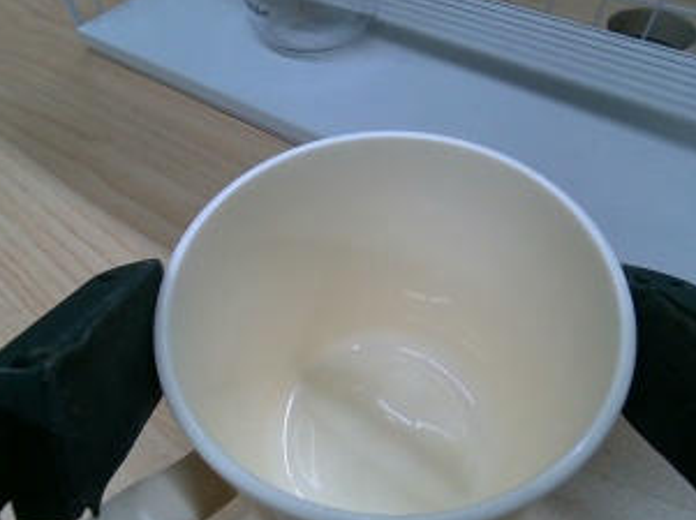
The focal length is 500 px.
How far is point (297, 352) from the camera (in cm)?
14.4
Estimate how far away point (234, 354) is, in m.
0.11
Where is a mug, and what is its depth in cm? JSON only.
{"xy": [396, 280], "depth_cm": 13.9}
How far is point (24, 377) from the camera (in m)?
0.06
